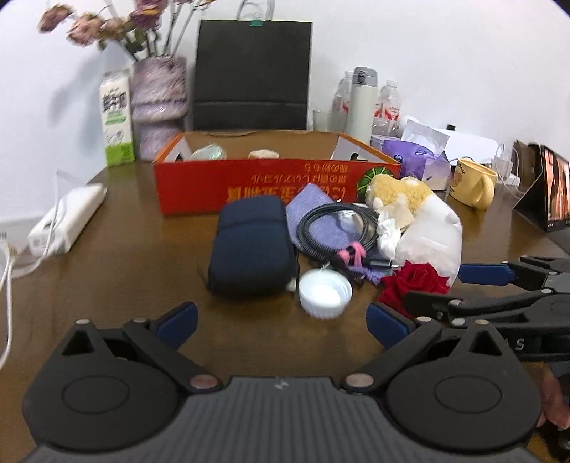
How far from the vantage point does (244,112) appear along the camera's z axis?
523 mm

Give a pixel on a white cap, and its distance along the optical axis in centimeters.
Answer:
(325, 293), 19.5 centimeters

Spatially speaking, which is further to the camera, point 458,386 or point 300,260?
point 300,260

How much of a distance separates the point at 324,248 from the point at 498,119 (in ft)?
3.640

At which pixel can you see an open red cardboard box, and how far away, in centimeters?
(200, 185), 30.0 centimeters

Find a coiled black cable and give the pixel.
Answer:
(337, 228)

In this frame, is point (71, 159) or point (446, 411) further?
point (71, 159)

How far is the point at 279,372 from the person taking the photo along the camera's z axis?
0.152 m

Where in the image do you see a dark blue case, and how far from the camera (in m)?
[251, 246], 0.216 m

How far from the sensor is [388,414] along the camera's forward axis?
4.6 cm

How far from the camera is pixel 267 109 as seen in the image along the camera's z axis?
52.7cm

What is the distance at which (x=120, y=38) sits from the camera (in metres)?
0.348

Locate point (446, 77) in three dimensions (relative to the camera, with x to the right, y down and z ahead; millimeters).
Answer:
(533, -533, 634)

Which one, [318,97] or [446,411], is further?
[318,97]

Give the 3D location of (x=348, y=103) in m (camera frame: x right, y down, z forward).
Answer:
(0.163, -0.343, 0.597)

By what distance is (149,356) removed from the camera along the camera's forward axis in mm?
67

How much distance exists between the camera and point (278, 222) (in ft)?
0.799

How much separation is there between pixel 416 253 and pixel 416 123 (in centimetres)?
42.1

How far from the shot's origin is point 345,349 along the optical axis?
169mm

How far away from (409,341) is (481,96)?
1.085 meters

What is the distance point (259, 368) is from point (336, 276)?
0.095 metres

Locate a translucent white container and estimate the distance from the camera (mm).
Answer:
[431, 242], 215 mm

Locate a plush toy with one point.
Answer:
(395,191)
